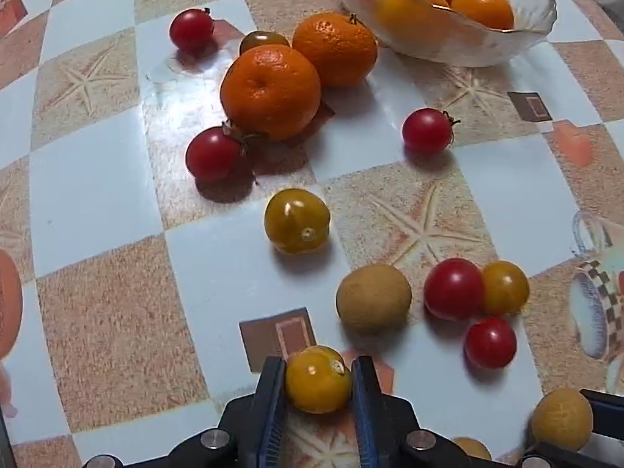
Prompt: With left and right reversed by mistake, which of the yellow cherry tomato near (297, 219) or the red cherry tomato near (453, 287) would be picked as 'the one on the right'?
Response: the yellow cherry tomato

Prompt: Imagine looking back at the camera from the far side of the scene. Would the red cherry tomato near (453, 287) be on your right or left compared to the yellow cherry tomato near (297, 219)?
Response: left

